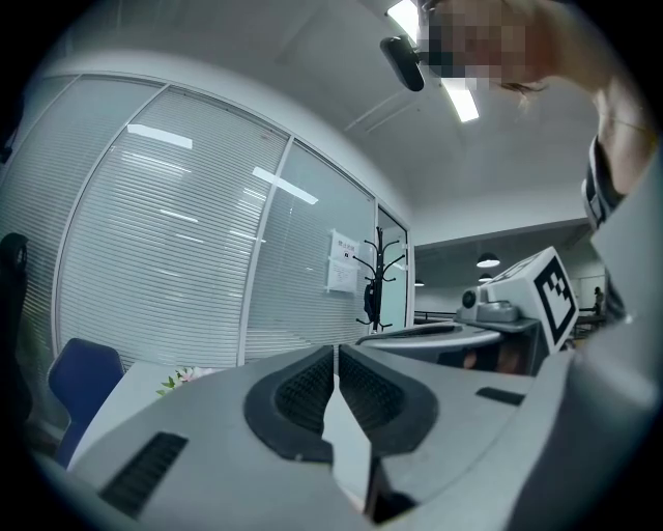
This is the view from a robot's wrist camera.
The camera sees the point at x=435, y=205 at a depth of 2.09 m.
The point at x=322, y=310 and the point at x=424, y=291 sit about 5.82 m from each other.
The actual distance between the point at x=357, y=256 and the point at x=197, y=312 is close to 1.18 m.
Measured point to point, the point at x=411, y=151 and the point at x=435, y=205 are 0.97 m apart.
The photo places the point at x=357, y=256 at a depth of 1.33 m.
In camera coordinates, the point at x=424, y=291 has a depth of 5.52 m.
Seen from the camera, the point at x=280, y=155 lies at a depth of 0.94 m.
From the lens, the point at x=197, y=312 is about 0.58 m away.
